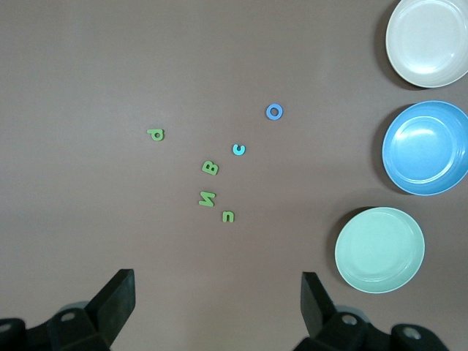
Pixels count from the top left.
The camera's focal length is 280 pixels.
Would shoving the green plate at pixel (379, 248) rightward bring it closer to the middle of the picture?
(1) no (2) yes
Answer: 1
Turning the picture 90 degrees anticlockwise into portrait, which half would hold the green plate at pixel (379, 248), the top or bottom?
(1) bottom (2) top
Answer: 2
